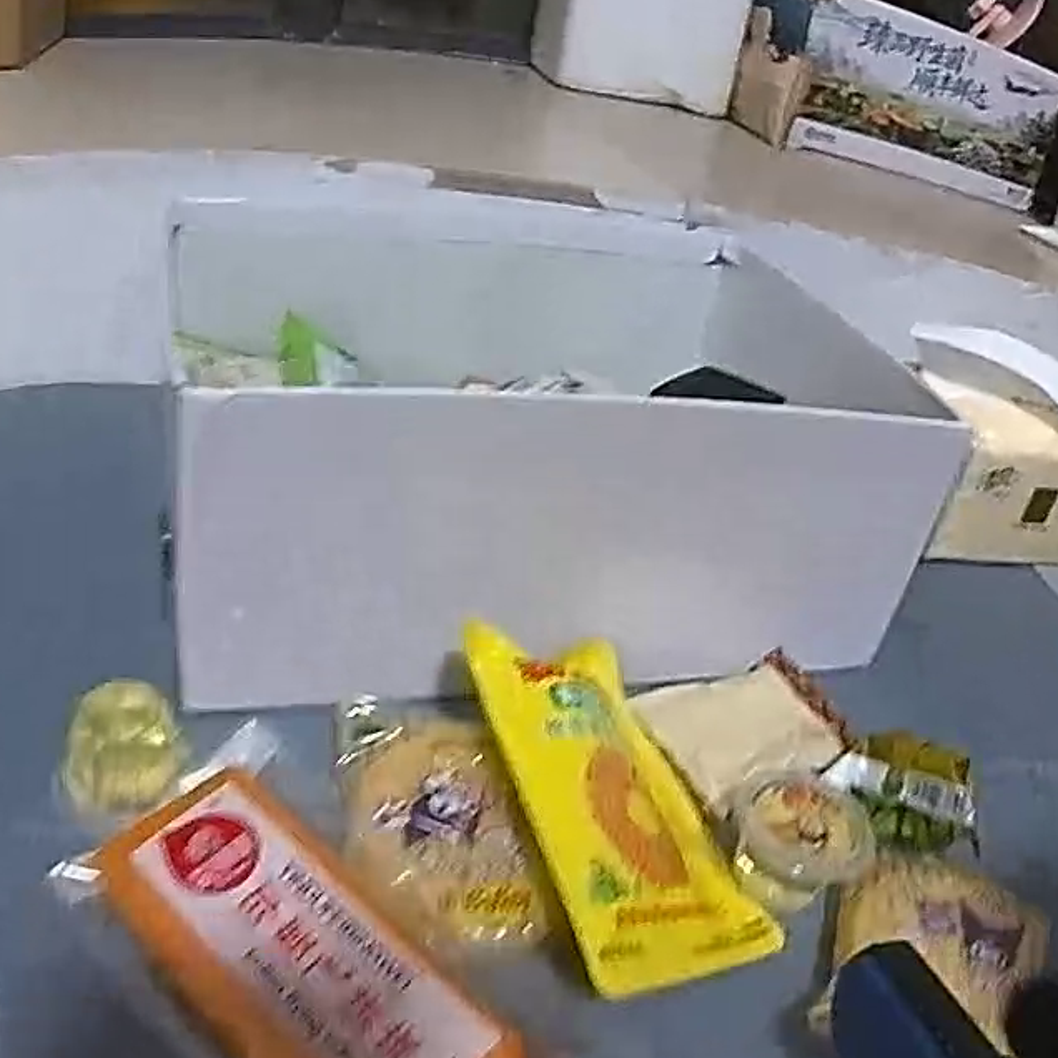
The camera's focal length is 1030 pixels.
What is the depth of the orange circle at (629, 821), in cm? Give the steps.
Physical span ≈ 4.5 cm
Edges: (594, 754), (665, 887)
Span in the image = √((665 − 594)² + (887 − 754)²) = 151 px
Distance = focal length × physical span / span in the image = 1030 × 4.5 / 151 = 30.7 cm
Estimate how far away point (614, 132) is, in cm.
64.9
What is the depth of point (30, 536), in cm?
40.5
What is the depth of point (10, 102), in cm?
54.7
